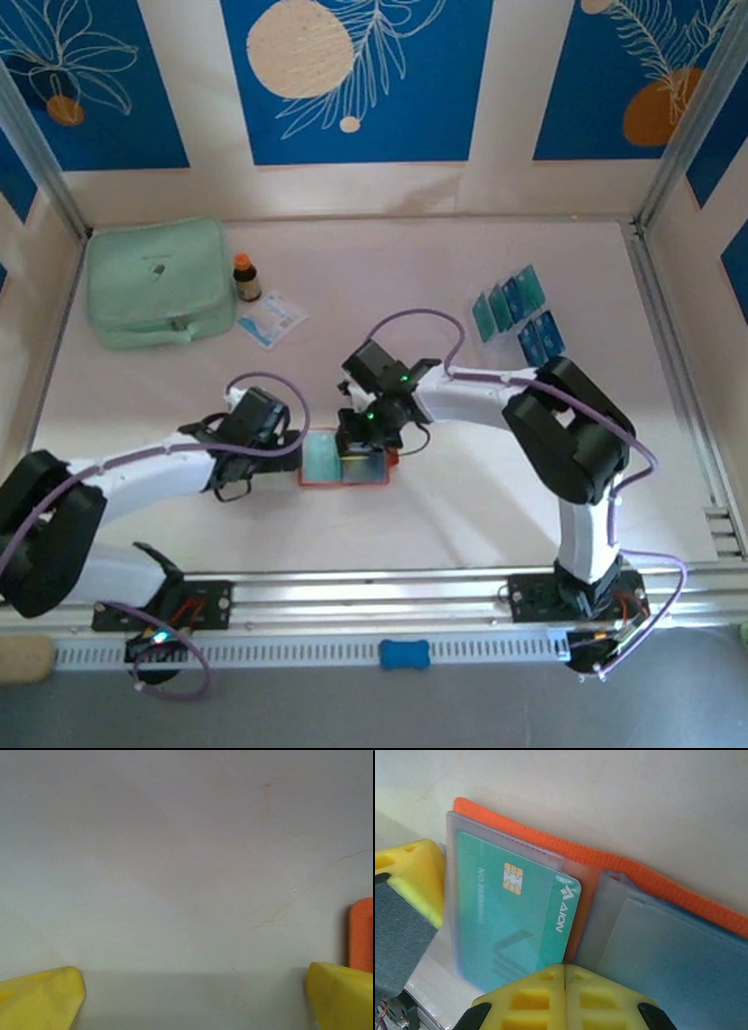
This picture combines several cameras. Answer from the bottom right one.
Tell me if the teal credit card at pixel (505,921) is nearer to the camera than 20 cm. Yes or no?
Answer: Yes
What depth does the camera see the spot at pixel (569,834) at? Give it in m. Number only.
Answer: 0.080
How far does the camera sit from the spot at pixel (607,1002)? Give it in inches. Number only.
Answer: 2.9
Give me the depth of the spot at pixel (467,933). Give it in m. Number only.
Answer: 0.124
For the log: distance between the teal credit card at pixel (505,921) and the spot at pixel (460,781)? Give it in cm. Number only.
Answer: 6.2
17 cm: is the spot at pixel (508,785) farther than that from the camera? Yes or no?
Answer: No
